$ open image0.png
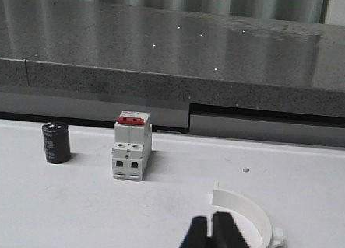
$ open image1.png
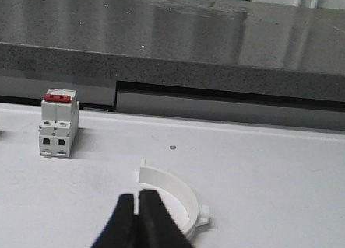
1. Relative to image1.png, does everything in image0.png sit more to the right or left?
right
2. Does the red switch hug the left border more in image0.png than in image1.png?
no
